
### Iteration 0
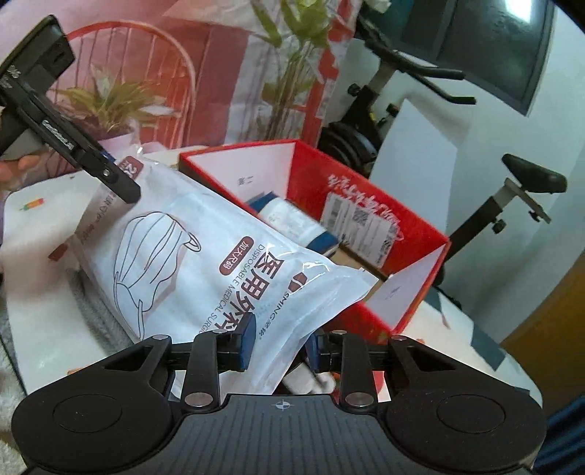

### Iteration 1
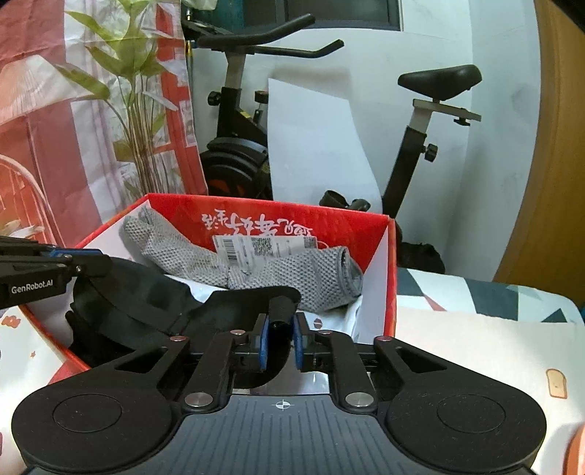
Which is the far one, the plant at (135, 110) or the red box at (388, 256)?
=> The plant is the farther one.
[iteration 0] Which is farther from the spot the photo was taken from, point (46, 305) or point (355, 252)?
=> My answer is point (355, 252).
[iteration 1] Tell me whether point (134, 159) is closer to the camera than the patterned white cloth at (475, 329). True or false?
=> false
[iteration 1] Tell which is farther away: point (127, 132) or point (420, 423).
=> That would be point (127, 132).
